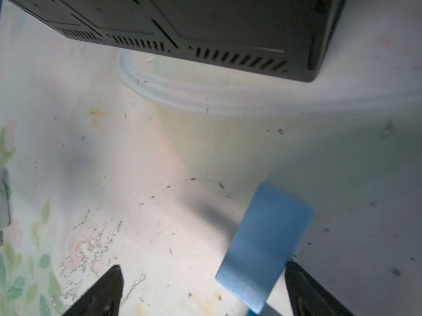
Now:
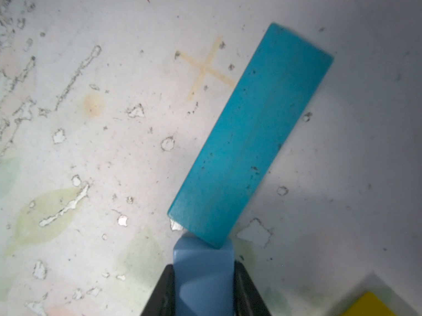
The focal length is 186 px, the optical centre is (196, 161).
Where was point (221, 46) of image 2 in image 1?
[218, 299]
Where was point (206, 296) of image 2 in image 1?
out of view
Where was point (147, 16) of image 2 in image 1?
[170, 263]
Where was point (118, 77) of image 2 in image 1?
[155, 298]
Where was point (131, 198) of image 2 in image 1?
out of view
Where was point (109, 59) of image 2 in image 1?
[150, 284]
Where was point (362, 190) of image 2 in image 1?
out of view
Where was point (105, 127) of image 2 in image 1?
out of view
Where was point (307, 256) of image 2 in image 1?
out of view
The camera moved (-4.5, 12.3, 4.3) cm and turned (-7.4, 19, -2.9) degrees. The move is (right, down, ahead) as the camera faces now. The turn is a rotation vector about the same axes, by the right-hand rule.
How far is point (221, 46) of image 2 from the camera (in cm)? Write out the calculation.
Match in image 1: (218, 299)
Lens distortion: small, but non-square pixels can throw off triangulation
Estimated depth: about 9.2 cm
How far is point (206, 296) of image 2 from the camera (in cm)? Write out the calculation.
Match in image 1: out of view, so can't triangulate
Estimated depth: about 8.4 cm
